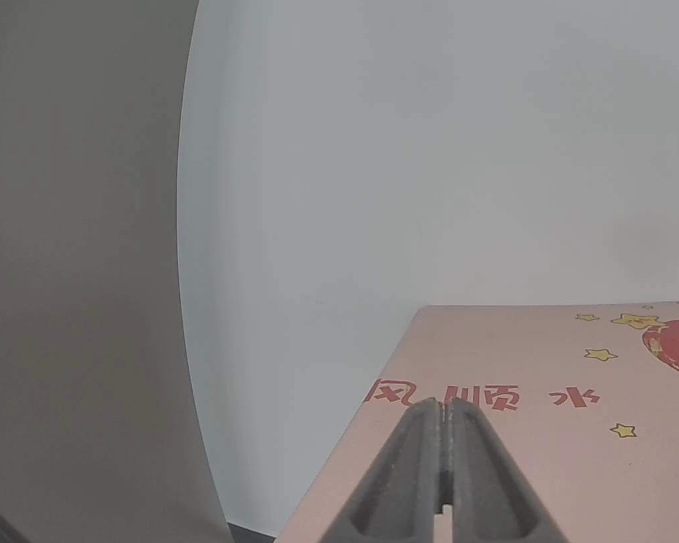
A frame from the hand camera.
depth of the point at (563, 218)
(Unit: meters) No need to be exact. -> 0.48 meters.
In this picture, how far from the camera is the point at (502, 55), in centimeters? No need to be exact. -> 48 centimeters.
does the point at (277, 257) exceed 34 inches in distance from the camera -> No.
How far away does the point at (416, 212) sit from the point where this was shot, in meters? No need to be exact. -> 0.57 meters.
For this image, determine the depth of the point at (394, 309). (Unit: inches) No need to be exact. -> 24 inches.
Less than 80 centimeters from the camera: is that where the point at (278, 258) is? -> Yes.
